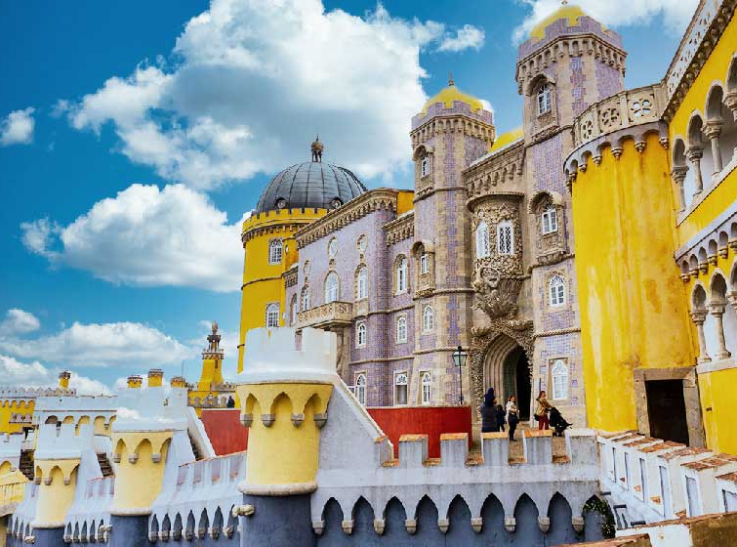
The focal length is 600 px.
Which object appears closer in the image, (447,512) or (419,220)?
(447,512)

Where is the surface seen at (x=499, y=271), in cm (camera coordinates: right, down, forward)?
(509, -10, 2316)

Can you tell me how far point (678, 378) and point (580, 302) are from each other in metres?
2.68

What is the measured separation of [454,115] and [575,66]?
21.6 feet

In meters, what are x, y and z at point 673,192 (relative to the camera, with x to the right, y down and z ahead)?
(5.83, -1.54, 11.40)

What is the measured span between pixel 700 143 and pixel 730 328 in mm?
3287

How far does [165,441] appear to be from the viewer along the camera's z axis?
14493 mm

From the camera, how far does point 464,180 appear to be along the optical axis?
2680 cm

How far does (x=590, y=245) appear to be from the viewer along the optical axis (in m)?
12.2

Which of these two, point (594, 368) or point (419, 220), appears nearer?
point (594, 368)

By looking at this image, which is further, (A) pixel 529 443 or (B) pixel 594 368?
(B) pixel 594 368

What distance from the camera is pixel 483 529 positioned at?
965 centimetres

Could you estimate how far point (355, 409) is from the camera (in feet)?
34.4

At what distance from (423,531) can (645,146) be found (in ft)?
27.5

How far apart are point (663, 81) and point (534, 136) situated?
37.6 feet

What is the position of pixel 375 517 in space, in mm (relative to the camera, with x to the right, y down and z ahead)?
(114, 4069, 9942)

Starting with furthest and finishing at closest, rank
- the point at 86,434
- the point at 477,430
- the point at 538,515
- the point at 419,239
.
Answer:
the point at 419,239
the point at 477,430
the point at 86,434
the point at 538,515

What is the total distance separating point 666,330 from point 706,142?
3432mm

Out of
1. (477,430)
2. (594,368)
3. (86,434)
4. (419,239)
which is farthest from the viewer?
(419,239)

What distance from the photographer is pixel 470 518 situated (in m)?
9.71

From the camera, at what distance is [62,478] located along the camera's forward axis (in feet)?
60.1

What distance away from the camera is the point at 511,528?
952 cm

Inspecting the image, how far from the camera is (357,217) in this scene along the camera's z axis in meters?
33.6
